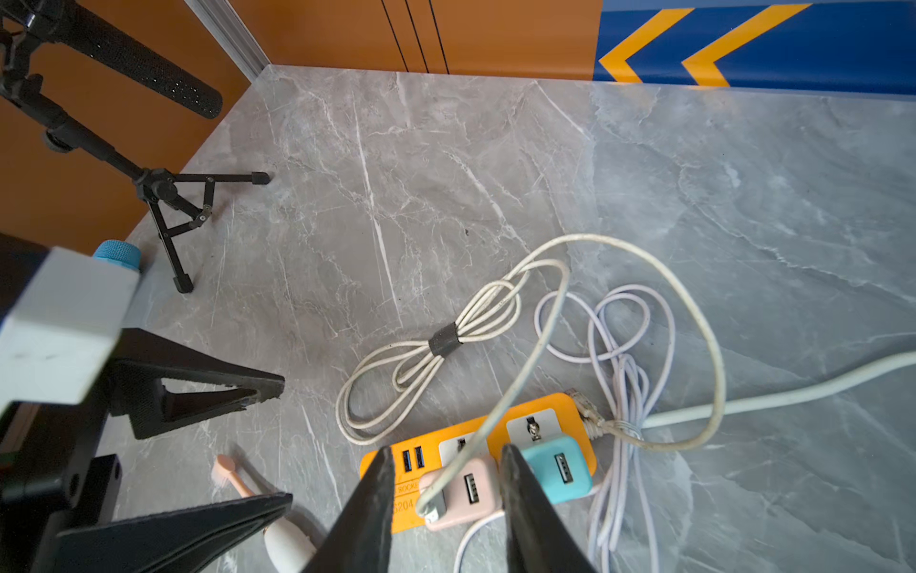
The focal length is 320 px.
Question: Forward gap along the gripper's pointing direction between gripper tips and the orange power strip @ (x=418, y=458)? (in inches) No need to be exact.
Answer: Around 3 inches.

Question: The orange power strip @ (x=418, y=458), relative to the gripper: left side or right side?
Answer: Left.

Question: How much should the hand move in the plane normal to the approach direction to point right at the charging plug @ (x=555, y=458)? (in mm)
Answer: You'd move 55 millimetres right and 65 millimetres down.

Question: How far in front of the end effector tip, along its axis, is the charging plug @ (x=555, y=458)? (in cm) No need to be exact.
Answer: Around 5 centimetres.

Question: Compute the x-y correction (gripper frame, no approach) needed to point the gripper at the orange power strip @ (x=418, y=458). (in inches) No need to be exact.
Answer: Left by 1 inch, then down by 5 inches.

